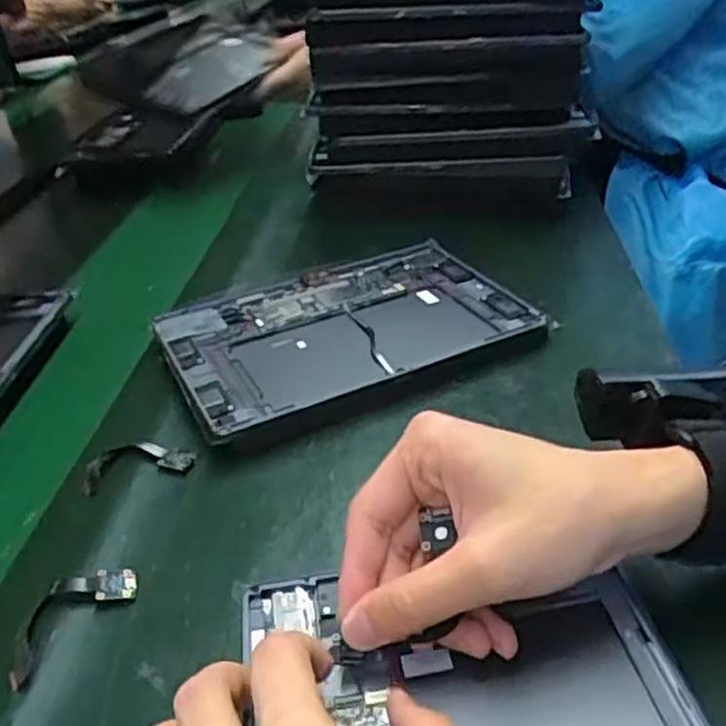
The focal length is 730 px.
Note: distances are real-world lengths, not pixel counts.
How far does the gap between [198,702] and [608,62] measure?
782 millimetres

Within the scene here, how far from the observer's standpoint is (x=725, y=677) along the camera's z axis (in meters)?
0.314

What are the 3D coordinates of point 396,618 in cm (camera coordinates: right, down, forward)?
(1.3, 9.7, 27.8)

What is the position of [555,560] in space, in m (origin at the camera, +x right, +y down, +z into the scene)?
(0.073, 0.075, 0.277)

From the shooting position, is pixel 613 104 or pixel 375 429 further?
pixel 613 104

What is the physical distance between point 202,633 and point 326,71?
0.529m

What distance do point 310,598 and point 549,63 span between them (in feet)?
1.729

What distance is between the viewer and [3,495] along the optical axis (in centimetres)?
45.2

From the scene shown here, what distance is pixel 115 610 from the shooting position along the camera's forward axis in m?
0.365

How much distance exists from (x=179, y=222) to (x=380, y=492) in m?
0.567

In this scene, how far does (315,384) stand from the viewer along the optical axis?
0.486m

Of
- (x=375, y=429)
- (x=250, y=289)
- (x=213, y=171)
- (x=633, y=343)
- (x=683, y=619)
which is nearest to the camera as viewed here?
(x=683, y=619)

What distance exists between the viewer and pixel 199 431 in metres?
0.464

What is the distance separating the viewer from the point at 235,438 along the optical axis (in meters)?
0.449

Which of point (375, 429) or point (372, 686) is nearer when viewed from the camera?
point (372, 686)

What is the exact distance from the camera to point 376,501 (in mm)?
306

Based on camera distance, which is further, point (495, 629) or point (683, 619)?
point (683, 619)

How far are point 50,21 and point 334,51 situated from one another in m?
2.139

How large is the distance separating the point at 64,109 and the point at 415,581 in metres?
1.769

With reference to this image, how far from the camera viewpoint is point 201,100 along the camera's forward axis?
0.893 m

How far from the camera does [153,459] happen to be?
0.452 m

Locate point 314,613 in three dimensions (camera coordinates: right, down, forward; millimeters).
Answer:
(-21, 111, 326)

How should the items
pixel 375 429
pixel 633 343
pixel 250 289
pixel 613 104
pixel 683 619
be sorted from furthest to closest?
1. pixel 613 104
2. pixel 250 289
3. pixel 633 343
4. pixel 375 429
5. pixel 683 619
